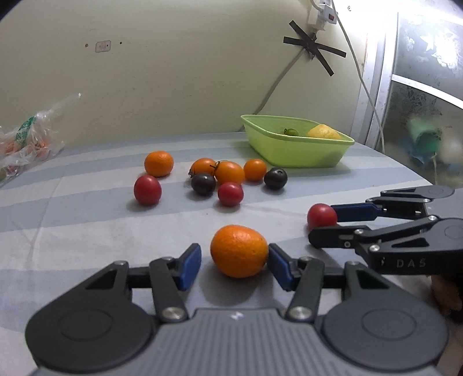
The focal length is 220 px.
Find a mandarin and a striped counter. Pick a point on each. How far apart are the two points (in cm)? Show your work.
Mandarin: at (239, 251), depth ~ 12.9 cm
Striped counter: at (86, 225), depth ~ 17.9 cm
Offset in the image plane ~ 15.3 cm
Depth offset = 17.9 - 12.9 = 5.0 cm
Total distance = sqrt(offset in the image plane**2 + depth offset**2) = sqrt(15.3**2 + 5.0**2) = 16.1 cm
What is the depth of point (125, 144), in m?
0.397
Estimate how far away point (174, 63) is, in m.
0.384
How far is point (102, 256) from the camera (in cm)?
15.2
